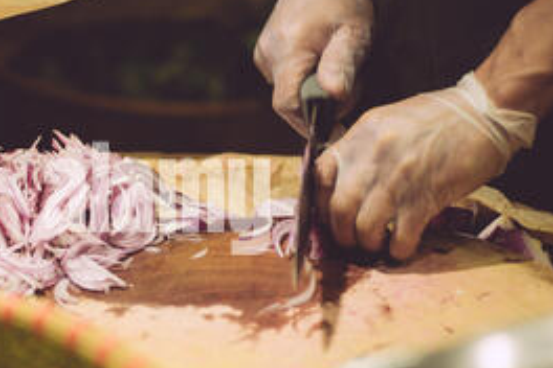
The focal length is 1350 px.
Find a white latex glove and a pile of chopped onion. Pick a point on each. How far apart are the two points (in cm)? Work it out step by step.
White latex glove: at (415, 164), depth ≈ 104.7 cm
Pile of chopped onion: at (26, 220), depth ≈ 106.5 cm
Difference across the image ≈ 30.8 cm
Depth difference = 106.5 - 104.7 = 1.8 cm
Total distance = √(difference across the image² + depth difference²) = √(30.8² + 1.8²) = 30.9 cm
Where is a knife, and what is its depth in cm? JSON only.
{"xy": [317, 143], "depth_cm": 103.7}
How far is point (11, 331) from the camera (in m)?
0.784
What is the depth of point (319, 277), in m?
1.035
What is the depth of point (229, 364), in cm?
94.6
